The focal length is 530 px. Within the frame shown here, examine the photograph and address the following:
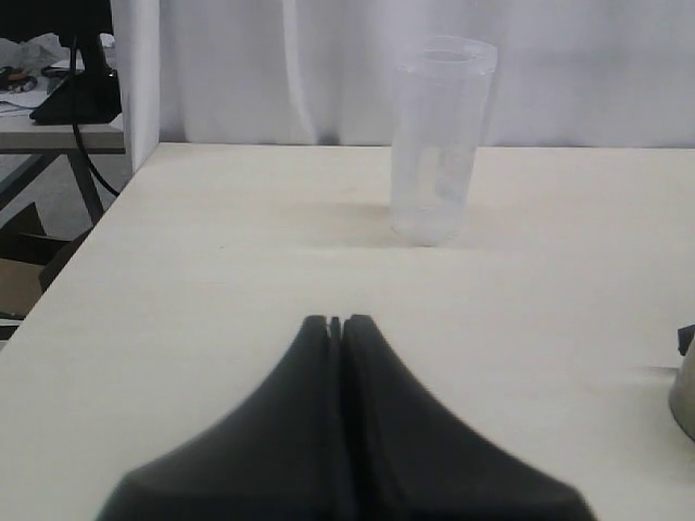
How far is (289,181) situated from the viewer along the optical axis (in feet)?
1.97

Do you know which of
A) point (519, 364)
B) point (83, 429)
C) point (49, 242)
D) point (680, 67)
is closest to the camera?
point (83, 429)

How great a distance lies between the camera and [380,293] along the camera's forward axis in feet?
1.43

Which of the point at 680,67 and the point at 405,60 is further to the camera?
the point at 680,67

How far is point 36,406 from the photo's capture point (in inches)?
13.39

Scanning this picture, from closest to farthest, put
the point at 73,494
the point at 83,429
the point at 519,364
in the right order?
the point at 73,494 < the point at 83,429 < the point at 519,364

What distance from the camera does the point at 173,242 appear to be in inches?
19.50

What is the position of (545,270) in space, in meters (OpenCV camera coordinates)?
(0.173, 0.030, 0.463)

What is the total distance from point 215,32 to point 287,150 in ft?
0.51

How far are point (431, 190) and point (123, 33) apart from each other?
37.8 centimetres

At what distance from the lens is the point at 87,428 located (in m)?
0.33

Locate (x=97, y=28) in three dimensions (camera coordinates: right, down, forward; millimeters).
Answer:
(-330, -276, 718)

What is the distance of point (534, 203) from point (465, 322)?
213 mm

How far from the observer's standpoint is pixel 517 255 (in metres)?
0.48

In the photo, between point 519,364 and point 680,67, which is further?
point 680,67

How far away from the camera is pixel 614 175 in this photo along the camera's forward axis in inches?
24.19

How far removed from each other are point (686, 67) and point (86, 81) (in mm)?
790

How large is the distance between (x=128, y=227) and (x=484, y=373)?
13.99 inches

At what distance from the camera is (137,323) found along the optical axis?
1.326ft

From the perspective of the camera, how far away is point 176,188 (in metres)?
0.58

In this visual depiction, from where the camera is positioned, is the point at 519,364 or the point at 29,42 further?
the point at 29,42

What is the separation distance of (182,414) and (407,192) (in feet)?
0.84

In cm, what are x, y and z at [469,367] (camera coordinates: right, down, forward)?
(8.5, 9.0, 36.8)
